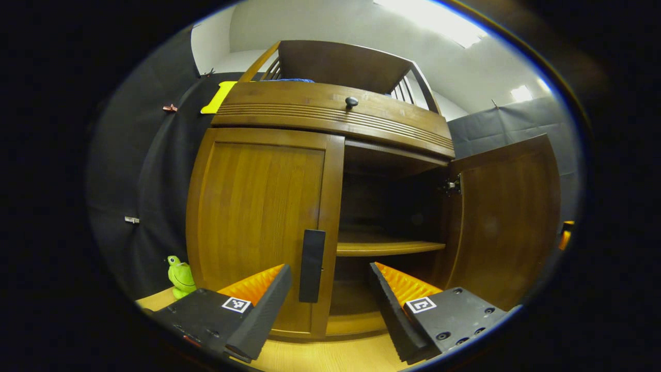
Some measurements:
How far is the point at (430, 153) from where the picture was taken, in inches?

12.3

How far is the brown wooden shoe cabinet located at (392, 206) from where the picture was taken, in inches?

23.4

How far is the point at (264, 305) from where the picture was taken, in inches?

2.9

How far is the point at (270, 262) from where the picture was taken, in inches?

9.2

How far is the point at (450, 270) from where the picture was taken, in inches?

9.4

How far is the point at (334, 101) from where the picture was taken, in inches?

11.7

